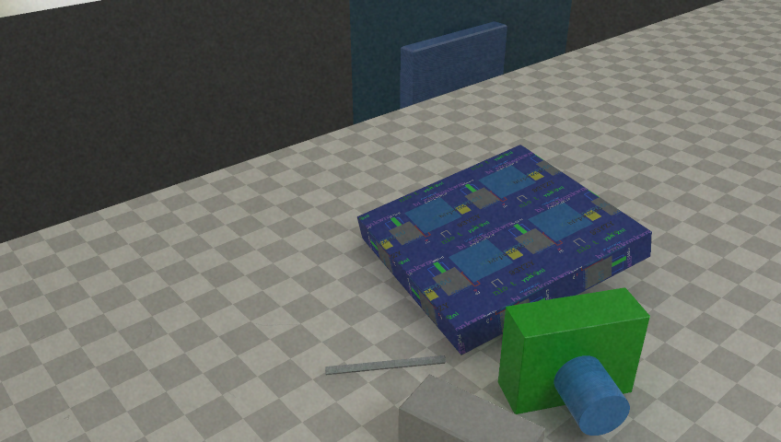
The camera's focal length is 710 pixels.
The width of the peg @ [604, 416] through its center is 31 millimetres.
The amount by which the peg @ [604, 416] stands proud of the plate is 33 millimetres.
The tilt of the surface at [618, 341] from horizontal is 90°.
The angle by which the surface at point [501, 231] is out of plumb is 79°.
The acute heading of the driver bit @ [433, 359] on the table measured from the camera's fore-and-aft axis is 82°.
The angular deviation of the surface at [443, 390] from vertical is 90°.
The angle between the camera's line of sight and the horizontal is 32°.
